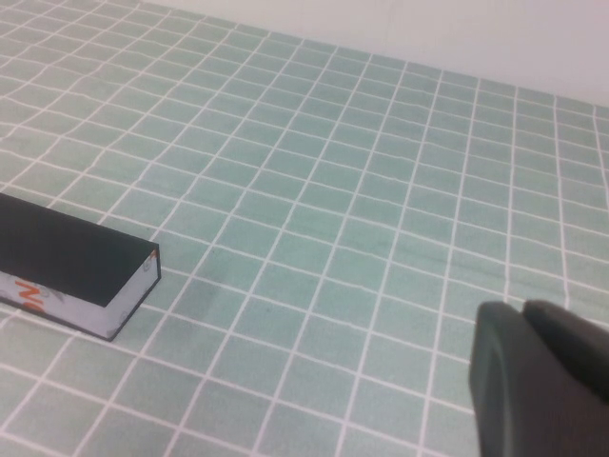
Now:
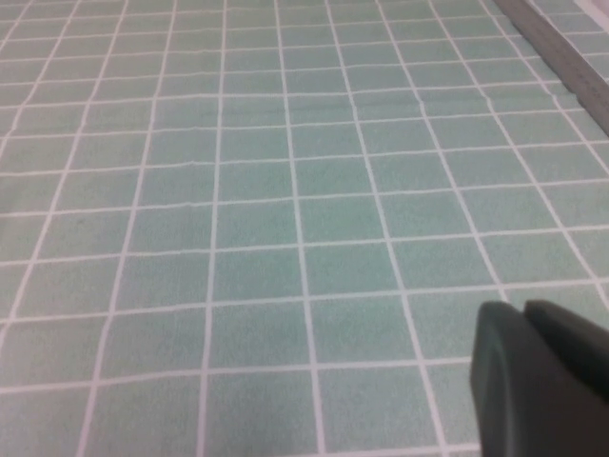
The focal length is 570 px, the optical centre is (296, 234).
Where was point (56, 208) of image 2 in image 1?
[254, 292]
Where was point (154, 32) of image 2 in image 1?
[359, 148]
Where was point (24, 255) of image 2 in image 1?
[224, 324]
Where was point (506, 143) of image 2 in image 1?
out of view
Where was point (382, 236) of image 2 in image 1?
hidden
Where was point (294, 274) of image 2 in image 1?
[416, 422]
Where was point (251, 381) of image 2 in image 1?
out of view
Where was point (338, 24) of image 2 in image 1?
[516, 188]
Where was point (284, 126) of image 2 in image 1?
[443, 277]
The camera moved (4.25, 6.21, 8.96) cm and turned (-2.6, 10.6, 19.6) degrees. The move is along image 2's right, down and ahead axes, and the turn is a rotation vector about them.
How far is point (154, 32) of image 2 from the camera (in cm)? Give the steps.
In image 1: (359, 148)
Lens distortion: small
Corrected for the turn = (359, 148) rotated by (2.6, -10.6, -19.6) degrees = (218, 123)
Disparity in y = 123 - 32 = 91 px
Pixels from centre = 123 - 234 = -111 px
Depth = (focal length * move down - pixels from centre * move ahead) / disparity = (570 * 6.21 - (-111) * 8.96) / 91 = (3539.7 - (-994.56)) / 91 = 4534.26 / 91 = 49.8 cm
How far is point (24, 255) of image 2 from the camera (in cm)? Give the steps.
In image 1: (224, 324)
Lens distortion: small
Corrected for the turn = (224, 324) rotated by (2.6, -10.6, -19.6) degrees = (148, 339)
Disparity in x = 148 - 24 = 124 px
Pixels from centre = 148 - 296 = -148 px
Depth = (focal length * move right - pixels from centre * move ahead) / disparity = (570 * 4.25 - (-148) * 8.96) / 124 = (2422.5 - (-1326.08)) / 124 = 3748.58 / 124 = 30.2 cm
